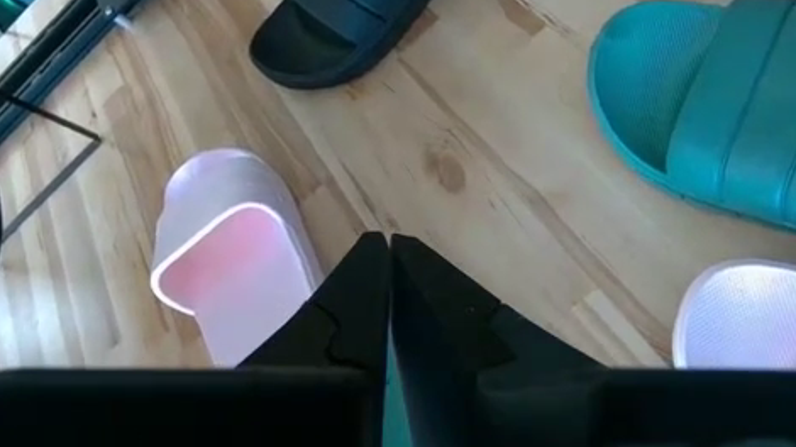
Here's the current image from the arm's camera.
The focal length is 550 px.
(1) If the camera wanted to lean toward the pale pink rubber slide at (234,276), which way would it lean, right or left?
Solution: Left.
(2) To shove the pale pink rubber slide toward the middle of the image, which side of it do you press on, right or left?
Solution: Left.
